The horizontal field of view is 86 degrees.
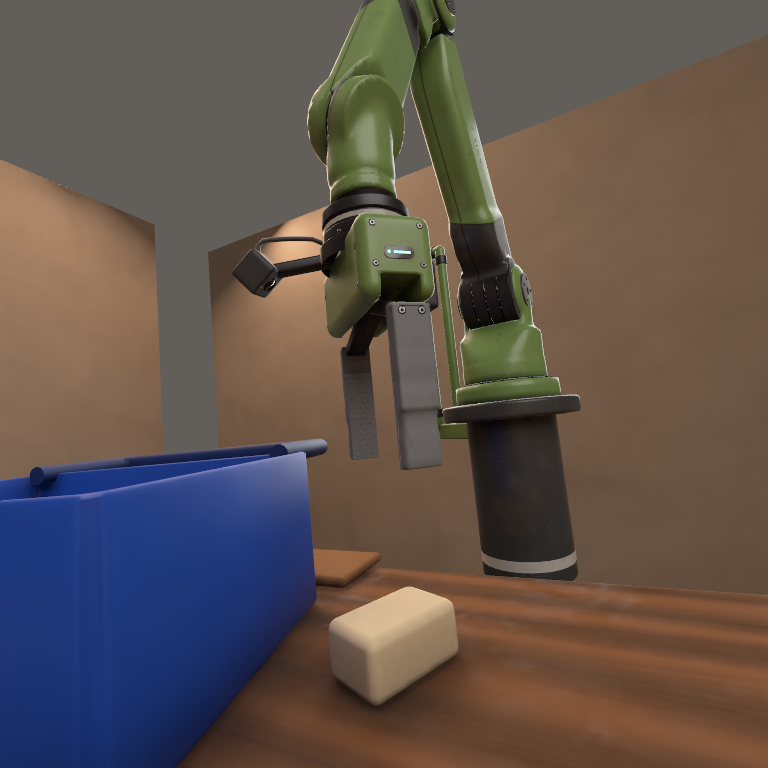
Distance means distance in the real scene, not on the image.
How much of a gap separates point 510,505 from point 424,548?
2.041 metres

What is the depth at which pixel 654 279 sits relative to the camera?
191.3 centimetres

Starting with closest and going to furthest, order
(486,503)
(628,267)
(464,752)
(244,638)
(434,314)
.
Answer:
(464,752) < (244,638) < (486,503) < (628,267) < (434,314)

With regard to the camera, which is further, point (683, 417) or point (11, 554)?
point (683, 417)

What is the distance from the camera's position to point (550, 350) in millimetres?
2099

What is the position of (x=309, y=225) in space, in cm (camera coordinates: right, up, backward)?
(-51.7, 110.0, -283.4)

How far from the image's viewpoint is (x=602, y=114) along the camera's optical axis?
2.048m

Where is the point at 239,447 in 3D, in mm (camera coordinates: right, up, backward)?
(-169, -74, -478)

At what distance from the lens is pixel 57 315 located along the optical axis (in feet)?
7.210

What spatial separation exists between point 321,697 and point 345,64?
410 millimetres

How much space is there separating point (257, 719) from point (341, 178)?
0.326m

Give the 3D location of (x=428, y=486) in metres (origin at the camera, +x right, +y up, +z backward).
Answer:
(0.256, -0.591, -2.353)

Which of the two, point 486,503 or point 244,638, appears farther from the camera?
point 486,503

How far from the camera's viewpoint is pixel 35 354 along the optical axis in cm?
208.5

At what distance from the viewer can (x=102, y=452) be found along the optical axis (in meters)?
2.308

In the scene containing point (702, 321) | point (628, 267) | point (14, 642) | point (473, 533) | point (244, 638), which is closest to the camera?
point (14, 642)

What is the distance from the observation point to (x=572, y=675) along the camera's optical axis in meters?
0.224

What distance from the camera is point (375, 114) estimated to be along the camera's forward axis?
28.4cm

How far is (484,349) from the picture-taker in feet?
1.670

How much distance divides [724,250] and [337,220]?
221.9cm

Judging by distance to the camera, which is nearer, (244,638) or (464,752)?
(464,752)

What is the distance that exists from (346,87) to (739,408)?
2.163 metres

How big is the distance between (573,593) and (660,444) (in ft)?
6.269
